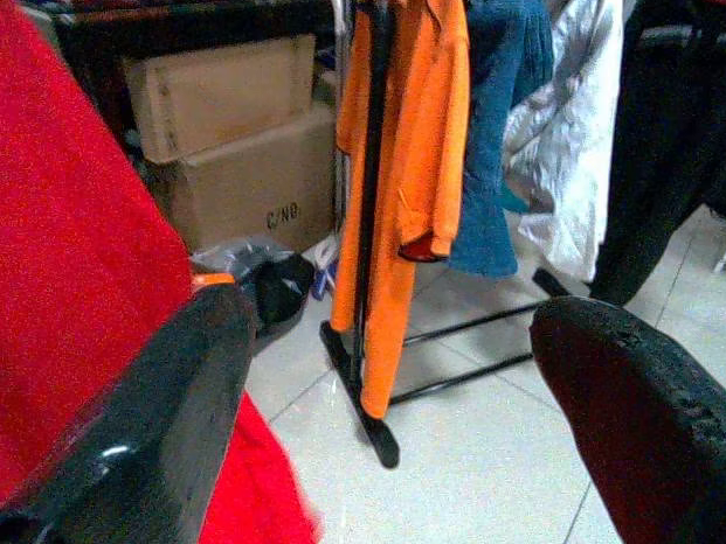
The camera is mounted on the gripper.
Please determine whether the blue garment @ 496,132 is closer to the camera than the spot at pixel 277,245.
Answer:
Yep
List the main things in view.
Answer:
Hanging clothes, a black clothes rack, cardboard boxes, a plastic bag, red fabric, gripper fingers, tiled floor
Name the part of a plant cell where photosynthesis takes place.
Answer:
The chloroplast
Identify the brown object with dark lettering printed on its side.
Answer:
It is a cardboard box.
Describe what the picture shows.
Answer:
Between two dark gripper fingers, clothes hang from a black rack on a pale tiled floor, with cardboard boxes behind and red fabric on the left.
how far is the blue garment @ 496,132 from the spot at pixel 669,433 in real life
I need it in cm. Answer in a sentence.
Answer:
A string stretched from the spot at pixel 669,433 to the blue garment @ 496,132 would measure 52.7 cm.
